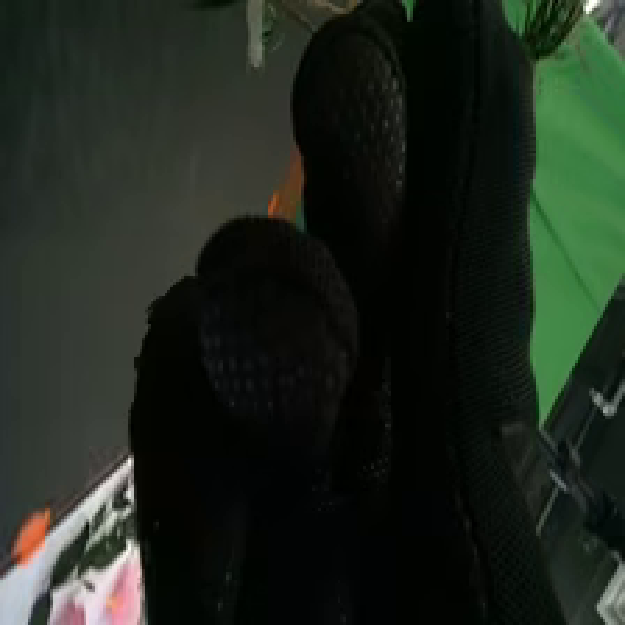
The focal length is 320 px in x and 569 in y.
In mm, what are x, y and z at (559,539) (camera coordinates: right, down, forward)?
(1489, 788, 1908)

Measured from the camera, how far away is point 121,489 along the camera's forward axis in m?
0.230

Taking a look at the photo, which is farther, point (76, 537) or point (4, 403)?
point (76, 537)

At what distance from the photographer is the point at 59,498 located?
0.166 m

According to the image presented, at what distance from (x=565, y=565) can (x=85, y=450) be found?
242.7cm

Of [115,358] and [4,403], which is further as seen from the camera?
[115,358]

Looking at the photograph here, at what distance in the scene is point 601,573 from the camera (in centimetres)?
166.1

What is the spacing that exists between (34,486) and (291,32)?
0.202m

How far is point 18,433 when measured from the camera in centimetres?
12.6

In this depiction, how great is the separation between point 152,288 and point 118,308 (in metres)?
0.021

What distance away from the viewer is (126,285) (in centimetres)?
15.8

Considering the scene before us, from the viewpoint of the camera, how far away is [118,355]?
0.171 m

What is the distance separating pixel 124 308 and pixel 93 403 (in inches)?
1.32

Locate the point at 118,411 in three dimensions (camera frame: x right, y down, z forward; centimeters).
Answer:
(-12.0, 3.5, 19.1)

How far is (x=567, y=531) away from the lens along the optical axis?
1.882m

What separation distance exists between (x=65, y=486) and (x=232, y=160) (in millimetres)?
141

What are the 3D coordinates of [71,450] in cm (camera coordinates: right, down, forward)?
(-12.6, 4.1, 16.1)

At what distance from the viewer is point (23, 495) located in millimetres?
140

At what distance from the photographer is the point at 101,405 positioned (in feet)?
0.566
